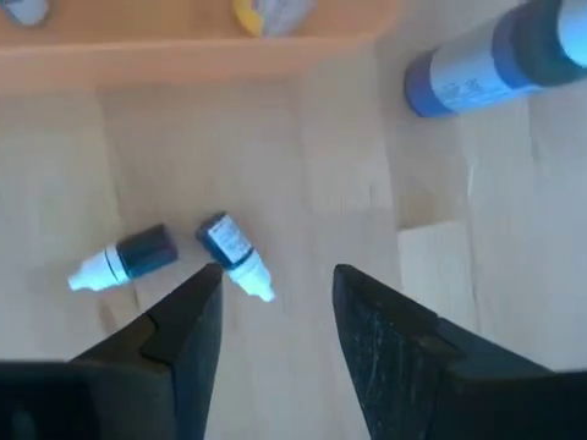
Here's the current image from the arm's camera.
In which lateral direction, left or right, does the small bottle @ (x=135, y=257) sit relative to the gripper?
left
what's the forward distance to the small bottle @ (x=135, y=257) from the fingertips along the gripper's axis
61 millimetres
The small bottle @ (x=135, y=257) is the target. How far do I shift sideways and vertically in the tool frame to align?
56 millimetres to the left, 20 millimetres down
